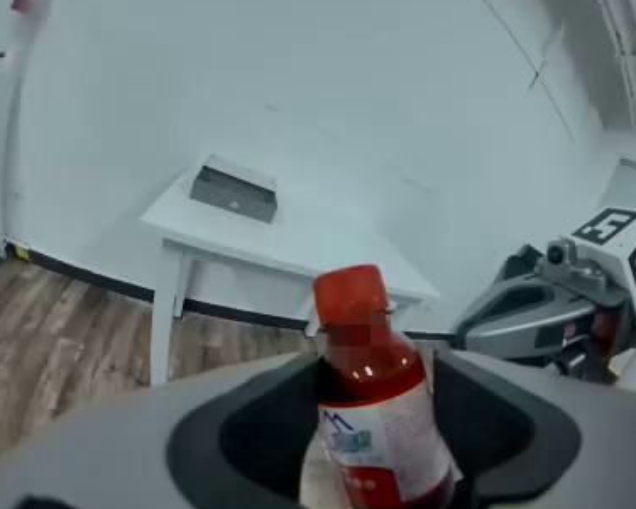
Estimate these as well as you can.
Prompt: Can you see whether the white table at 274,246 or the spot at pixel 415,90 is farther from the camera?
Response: spot at pixel 415,90

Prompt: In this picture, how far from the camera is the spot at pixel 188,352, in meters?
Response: 1.031

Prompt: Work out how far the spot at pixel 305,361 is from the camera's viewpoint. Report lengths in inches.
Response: 3.6

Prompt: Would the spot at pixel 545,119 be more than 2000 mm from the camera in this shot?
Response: No

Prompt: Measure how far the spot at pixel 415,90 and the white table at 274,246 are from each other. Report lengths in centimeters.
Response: 88.8

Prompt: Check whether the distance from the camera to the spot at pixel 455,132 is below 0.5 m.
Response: No

